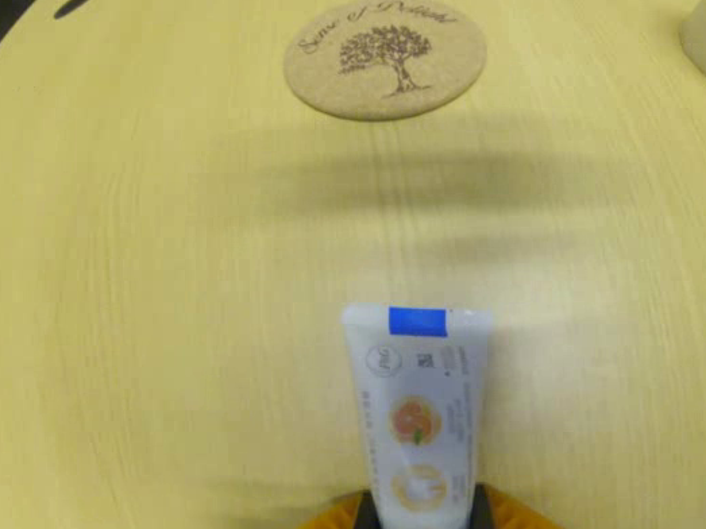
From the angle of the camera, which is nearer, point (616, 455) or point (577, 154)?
point (616, 455)

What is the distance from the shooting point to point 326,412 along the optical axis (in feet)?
0.466

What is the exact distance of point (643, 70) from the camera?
0.161m

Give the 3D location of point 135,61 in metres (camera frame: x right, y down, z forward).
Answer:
(-0.135, -0.139, 0.210)

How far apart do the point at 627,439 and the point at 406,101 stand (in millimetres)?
177

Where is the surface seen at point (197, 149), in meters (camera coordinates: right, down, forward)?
(-0.071, -0.059, 0.180)

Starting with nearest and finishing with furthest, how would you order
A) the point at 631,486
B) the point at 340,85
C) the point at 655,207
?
the point at 631,486 → the point at 655,207 → the point at 340,85

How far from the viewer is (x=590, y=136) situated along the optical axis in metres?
0.157

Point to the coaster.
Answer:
[386, 57]

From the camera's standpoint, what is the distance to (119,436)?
0.152 metres

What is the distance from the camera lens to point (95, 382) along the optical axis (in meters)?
0.160

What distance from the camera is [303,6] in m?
0.200

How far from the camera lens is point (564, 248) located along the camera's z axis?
14.6cm

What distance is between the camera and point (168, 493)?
0.470 feet

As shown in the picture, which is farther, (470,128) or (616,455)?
(470,128)

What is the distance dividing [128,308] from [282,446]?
90 millimetres

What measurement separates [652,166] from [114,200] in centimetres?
24.2

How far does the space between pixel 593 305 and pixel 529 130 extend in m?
0.085

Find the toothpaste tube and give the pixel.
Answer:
(419, 439)
